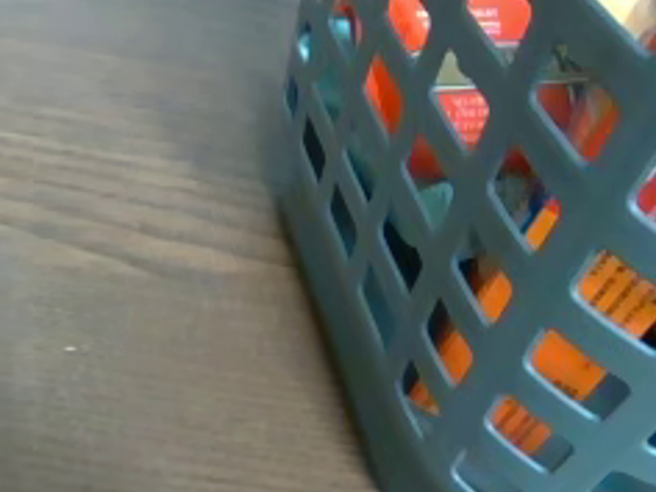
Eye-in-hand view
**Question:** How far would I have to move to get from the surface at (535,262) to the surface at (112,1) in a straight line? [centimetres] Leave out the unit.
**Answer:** 32.2

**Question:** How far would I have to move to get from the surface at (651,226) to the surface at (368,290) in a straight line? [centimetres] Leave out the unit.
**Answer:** 11.1

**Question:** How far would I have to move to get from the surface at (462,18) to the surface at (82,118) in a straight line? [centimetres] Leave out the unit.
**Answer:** 20.4

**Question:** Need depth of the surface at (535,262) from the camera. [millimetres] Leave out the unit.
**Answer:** 197

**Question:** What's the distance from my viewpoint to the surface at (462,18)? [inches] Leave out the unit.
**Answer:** 8.5

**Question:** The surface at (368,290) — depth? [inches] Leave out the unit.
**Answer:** 10.8

